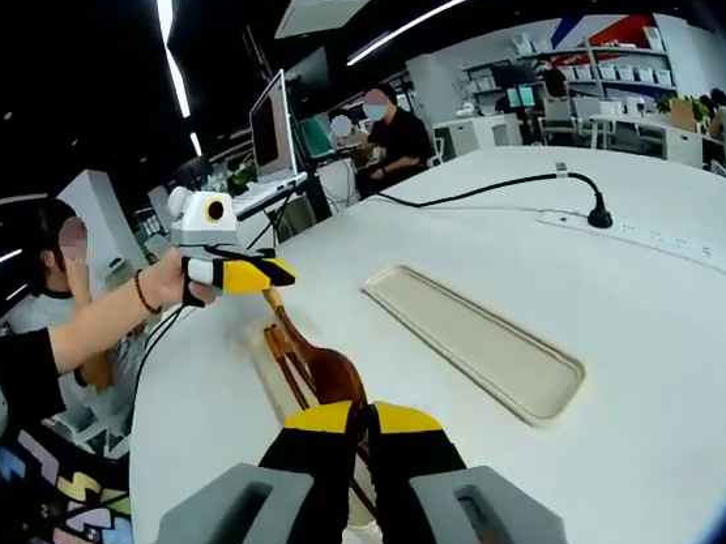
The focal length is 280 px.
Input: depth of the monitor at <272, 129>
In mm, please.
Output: 578 mm.
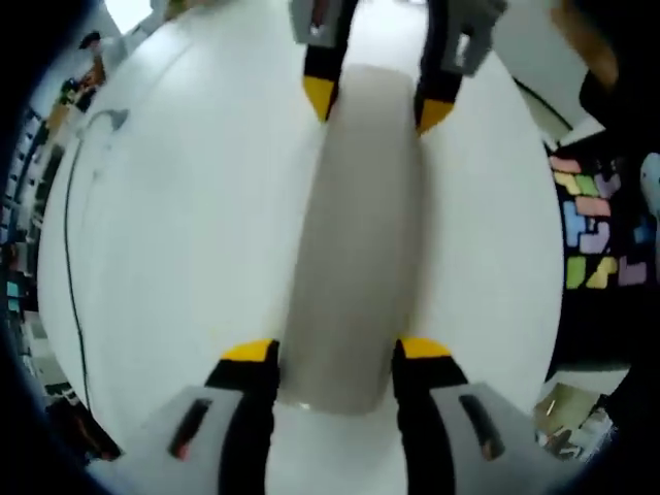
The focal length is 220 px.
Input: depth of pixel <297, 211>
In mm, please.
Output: 133 mm.
